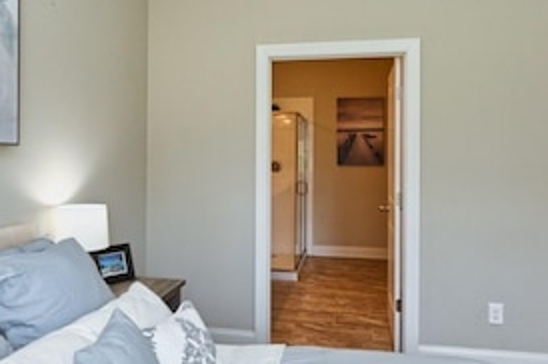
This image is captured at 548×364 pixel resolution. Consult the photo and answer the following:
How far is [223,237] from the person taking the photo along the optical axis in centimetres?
370

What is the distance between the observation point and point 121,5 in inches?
127

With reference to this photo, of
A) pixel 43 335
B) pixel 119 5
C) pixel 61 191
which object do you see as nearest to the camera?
pixel 43 335

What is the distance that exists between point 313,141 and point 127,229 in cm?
410

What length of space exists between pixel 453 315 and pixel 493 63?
156 cm

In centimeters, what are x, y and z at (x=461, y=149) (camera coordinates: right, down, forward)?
(113, -21, 343)

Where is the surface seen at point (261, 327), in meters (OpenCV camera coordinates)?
(-0.10, 0.96, 3.67)

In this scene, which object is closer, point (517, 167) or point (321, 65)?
point (517, 167)

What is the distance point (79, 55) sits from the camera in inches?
107

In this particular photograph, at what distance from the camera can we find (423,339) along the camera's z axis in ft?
11.5

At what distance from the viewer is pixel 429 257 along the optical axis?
3.50 m

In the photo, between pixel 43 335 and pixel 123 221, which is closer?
pixel 43 335

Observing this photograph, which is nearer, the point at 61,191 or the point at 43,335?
the point at 43,335

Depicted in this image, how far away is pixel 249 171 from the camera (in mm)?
3637

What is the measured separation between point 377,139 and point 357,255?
4.93ft

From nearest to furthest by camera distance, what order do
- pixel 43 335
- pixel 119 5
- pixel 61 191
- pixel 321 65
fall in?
pixel 43 335
pixel 61 191
pixel 119 5
pixel 321 65

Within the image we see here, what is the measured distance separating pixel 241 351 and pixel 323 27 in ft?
7.44

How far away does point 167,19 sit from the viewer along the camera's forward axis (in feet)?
12.0

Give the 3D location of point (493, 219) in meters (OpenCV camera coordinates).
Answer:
(1.31, 0.21, 3.43)

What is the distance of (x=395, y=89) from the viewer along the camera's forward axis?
3.82 metres

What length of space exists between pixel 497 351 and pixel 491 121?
1391 mm

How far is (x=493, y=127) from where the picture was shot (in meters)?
3.40

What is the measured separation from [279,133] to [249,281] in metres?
3.06
